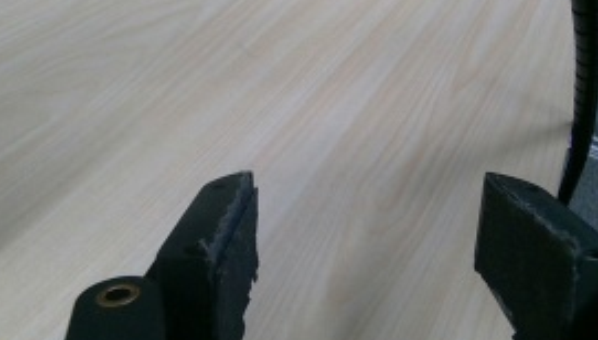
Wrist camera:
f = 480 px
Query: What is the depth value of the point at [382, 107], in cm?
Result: About 25.8 centimeters.
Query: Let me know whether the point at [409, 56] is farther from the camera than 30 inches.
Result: no
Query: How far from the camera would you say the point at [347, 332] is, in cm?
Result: Roughly 17.1 centimeters.
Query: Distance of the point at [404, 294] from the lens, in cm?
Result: The depth is 18.3 centimeters.
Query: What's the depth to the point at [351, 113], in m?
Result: I'd say 0.253 meters.
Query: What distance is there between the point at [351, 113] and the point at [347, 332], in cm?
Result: The distance is about 12.1 centimeters.
